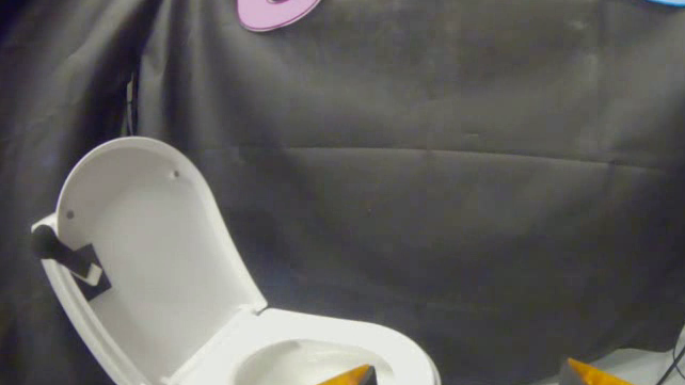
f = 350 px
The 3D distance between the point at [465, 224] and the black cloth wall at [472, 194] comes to 7 cm.
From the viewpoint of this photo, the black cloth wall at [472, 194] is 62 cm away.
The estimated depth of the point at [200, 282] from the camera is 61 cm.
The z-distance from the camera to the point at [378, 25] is 61 cm.
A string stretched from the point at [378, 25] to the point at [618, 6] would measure 45 cm.
